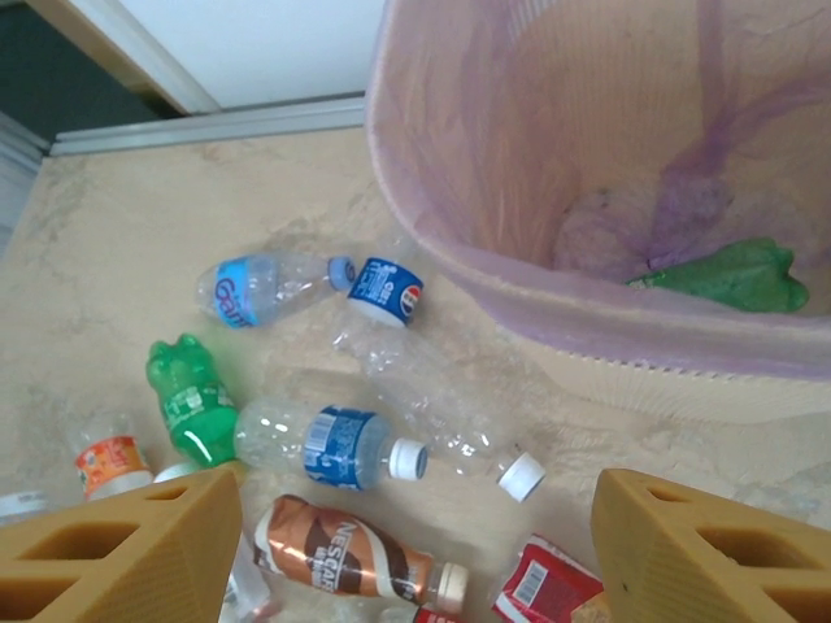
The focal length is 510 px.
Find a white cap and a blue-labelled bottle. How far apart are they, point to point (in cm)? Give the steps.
White cap: pixel (526, 473), depth ≈ 36.1 cm
Blue-labelled bottle: pixel (347, 448), depth ≈ 39.0 cm
Gap across the image ≈ 13.1 cm
Depth gap = 39.0 - 36.1 = 2.9 cm
Total distance = √(gap across the image² + depth gap²) = √(13.1² + 2.9²) = 13.4 cm
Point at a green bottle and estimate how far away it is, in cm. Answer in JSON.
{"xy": [200, 414], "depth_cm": 45.5}
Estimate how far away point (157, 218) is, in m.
0.641
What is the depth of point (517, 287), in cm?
13.3
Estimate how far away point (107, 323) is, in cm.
60.9
